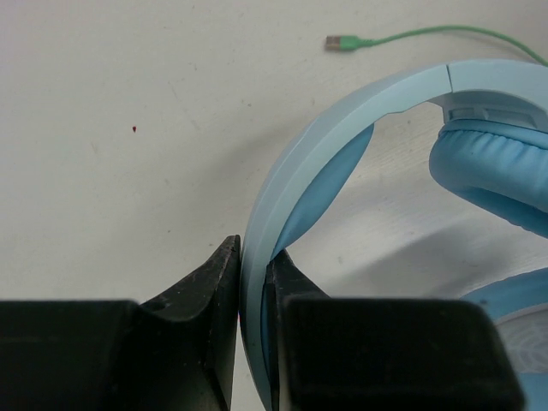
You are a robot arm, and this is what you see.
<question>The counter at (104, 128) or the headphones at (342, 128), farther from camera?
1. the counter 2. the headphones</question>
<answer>1. the counter</answer>
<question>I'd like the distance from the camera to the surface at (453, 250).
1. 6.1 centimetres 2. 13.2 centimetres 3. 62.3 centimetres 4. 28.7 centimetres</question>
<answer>4. 28.7 centimetres</answer>
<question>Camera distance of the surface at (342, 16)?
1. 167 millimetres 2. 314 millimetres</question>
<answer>2. 314 millimetres</answer>
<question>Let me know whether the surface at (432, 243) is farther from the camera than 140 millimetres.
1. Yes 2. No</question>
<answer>1. Yes</answer>
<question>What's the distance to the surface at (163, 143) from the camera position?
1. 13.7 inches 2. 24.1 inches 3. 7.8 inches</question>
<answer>1. 13.7 inches</answer>
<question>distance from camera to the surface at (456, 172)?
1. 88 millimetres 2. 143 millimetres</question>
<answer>2. 143 millimetres</answer>
